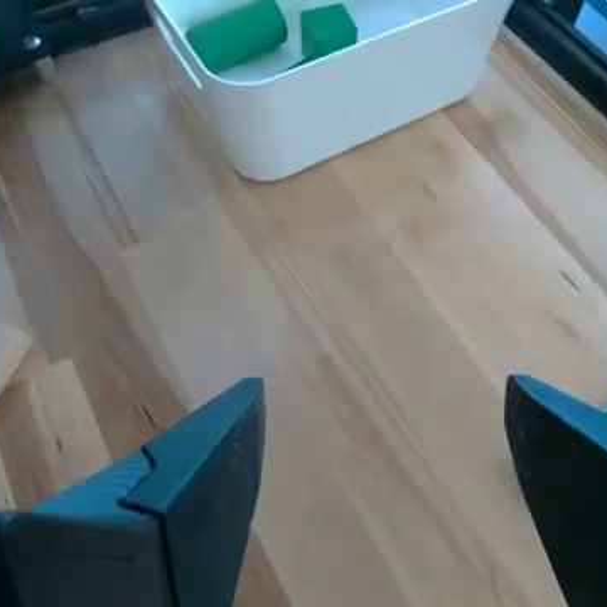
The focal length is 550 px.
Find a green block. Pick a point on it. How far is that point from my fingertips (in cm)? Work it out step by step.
Where the fingertips would meet: at (393, 397), depth: about 10.9 cm
Green block: at (326, 26), depth: about 34.9 cm
Ahead = object depth - fingertip depth = 34.9 - 10.9 = 24.0 cm
Right of the fingertips: about -2.0 cm
Down from the fingertips: about -19.7 cm
Total distance = sqrt(ahead^2 + right^2 + down^2) = sqrt(24.0^2 + (-2.0)^2 + (-19.7)^2) = 31.1 cm
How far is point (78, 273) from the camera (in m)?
0.300
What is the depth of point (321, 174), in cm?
33.8
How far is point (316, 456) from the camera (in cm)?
26.0
